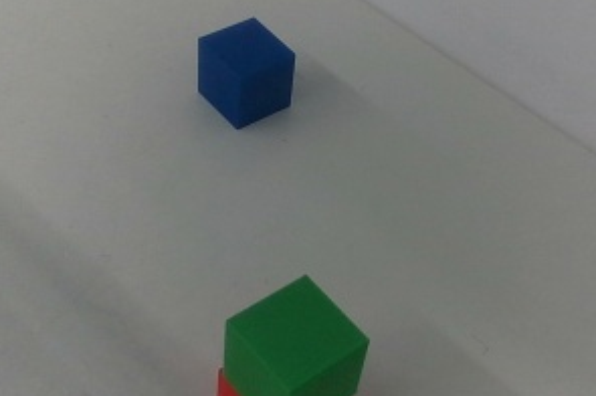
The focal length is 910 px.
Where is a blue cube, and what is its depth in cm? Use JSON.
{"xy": [245, 57], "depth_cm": 63.7}
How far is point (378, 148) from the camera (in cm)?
67.1
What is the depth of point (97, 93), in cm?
66.9
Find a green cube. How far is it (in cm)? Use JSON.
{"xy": [293, 342], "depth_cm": 42.6}
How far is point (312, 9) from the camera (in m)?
0.775
